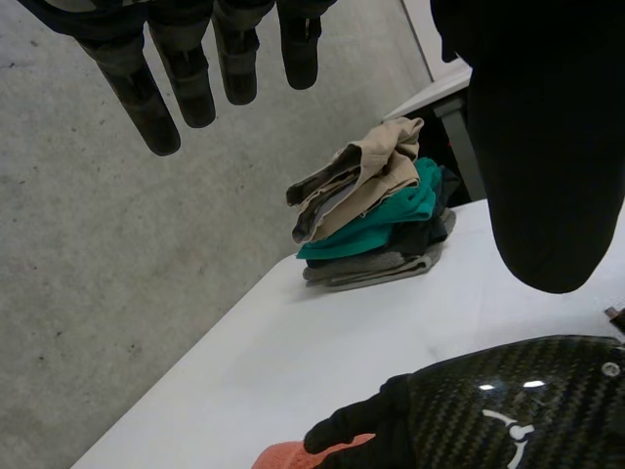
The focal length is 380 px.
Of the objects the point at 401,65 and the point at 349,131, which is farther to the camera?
the point at 401,65

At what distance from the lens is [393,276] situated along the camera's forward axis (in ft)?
1.91

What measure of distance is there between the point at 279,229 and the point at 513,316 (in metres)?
0.71

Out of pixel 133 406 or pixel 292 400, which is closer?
pixel 292 400

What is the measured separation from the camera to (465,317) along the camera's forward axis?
0.43m

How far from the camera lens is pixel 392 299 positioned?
0.54 meters

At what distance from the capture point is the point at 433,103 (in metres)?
1.62

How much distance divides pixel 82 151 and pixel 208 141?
29.2 cm

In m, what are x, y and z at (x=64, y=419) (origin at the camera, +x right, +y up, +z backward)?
(-0.364, -0.266, -0.556)

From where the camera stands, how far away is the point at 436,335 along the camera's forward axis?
1.385ft

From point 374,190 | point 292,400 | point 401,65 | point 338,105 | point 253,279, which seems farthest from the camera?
point 401,65

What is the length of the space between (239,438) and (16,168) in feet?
1.71

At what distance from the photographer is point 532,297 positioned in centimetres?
40.2

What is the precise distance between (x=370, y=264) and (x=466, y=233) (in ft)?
0.54

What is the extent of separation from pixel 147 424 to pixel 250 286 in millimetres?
391

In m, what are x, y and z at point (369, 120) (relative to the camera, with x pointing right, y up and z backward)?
(0.239, 0.499, -1.631)

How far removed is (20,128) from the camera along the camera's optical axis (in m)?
0.60

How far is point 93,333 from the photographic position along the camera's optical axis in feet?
2.01

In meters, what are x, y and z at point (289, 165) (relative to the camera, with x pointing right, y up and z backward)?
(-0.070, 0.211, -1.120)

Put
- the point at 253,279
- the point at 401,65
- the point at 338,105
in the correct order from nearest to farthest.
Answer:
the point at 253,279
the point at 338,105
the point at 401,65

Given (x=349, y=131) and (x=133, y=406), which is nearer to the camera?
(x=133, y=406)

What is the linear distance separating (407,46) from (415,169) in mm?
2114

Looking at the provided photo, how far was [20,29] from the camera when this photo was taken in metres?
0.63
